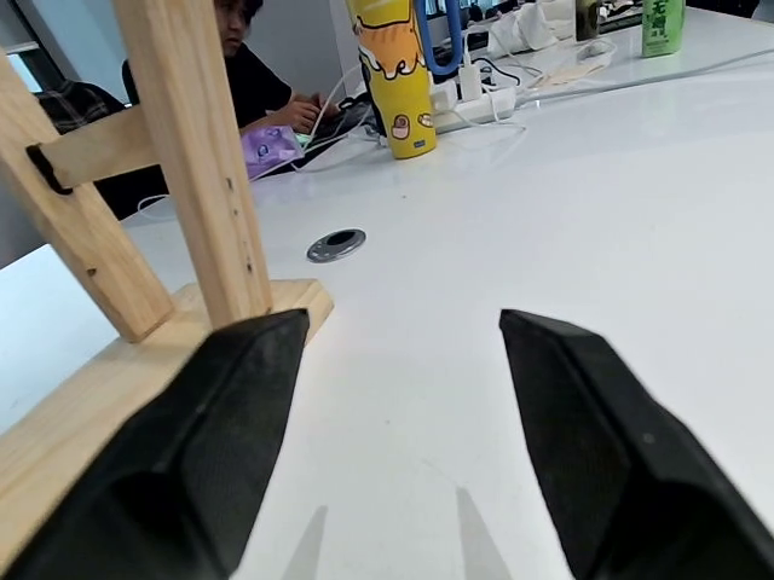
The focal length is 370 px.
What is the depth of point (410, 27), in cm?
45.4
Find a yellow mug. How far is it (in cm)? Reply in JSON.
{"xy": [385, 27], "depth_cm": 44.2}
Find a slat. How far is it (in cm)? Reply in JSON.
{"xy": [171, 36], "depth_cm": 14.6}
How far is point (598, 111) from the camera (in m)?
0.458
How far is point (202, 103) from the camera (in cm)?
16.8
